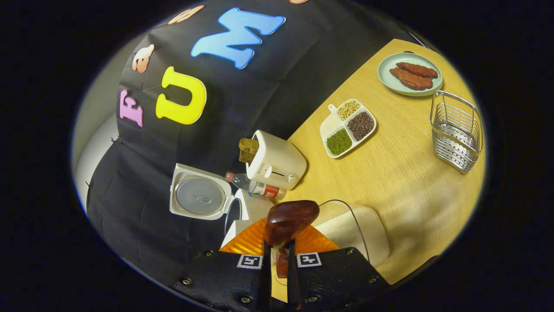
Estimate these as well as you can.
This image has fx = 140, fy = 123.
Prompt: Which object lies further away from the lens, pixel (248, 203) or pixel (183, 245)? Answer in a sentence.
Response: Comparing pixel (248, 203) with pixel (183, 245), the object at greater depth is pixel (183, 245).

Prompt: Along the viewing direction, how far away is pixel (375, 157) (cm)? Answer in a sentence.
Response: From the lens, pixel (375, 157) is about 24.2 centimeters away.

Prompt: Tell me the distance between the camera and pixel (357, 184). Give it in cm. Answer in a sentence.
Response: Pixel (357, 184) is at a depth of 26.0 centimeters.

